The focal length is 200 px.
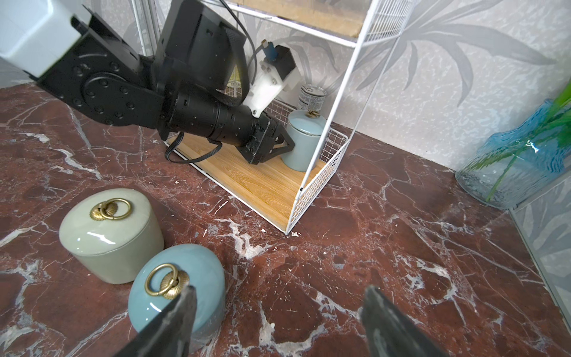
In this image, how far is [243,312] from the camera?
0.780ft

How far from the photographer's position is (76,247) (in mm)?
182

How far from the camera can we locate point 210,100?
238 millimetres

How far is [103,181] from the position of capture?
32.5 cm

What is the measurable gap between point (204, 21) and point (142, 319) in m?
0.24

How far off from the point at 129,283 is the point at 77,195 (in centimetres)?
16.9

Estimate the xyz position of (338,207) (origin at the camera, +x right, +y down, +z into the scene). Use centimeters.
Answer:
(11.1, 4.8, 37.3)

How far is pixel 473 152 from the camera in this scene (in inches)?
20.82

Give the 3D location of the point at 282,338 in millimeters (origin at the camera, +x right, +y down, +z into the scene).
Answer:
(4, 167, 227)

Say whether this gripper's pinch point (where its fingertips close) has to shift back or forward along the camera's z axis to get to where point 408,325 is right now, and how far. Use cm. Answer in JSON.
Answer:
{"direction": "back", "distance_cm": 2.6}

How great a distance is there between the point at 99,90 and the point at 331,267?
0.32m

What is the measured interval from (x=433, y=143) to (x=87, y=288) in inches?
29.76

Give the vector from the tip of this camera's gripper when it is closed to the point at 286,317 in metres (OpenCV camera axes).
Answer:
(0.008, 0.103, 0.146)

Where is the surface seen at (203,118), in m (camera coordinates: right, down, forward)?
(-0.089, -0.068, 0.237)

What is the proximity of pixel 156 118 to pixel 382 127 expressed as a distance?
58.0 cm

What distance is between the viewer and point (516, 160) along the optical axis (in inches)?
15.86

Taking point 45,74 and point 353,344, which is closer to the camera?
point 45,74

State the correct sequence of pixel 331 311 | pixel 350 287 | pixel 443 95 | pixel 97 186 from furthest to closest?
pixel 443 95 → pixel 97 186 → pixel 350 287 → pixel 331 311

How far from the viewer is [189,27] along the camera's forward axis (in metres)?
0.19

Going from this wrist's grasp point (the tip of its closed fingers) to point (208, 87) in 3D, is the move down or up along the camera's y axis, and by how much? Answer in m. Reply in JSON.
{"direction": "up", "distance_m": 0.148}

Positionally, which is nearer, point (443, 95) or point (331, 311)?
point (331, 311)

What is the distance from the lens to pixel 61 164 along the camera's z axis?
33.3cm

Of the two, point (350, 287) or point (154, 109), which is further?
point (350, 287)

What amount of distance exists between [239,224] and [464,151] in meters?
0.62

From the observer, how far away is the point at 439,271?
319mm

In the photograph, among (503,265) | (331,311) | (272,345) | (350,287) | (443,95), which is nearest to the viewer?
(272,345)

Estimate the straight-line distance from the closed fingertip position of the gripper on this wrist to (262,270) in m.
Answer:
0.19
